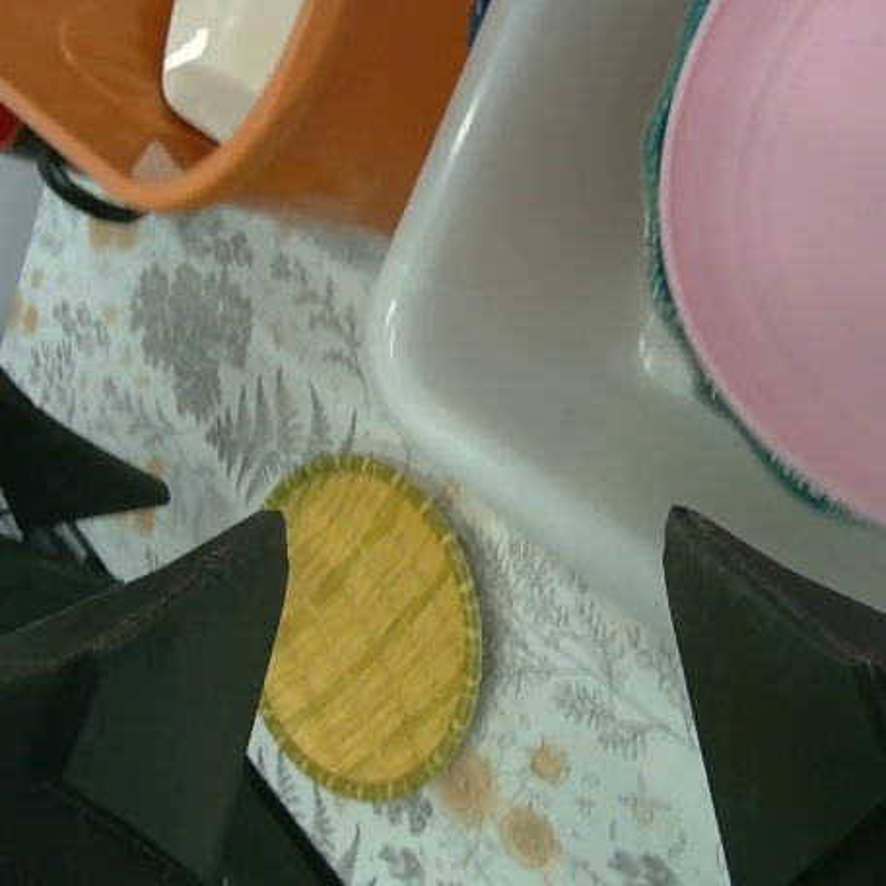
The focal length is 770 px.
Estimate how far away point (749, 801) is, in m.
0.103
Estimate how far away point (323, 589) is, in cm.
42.8
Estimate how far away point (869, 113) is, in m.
0.194
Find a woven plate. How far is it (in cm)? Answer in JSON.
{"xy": [375, 663], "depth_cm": 40.4}
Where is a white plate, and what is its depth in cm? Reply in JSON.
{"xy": [238, 0], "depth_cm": 37.9}
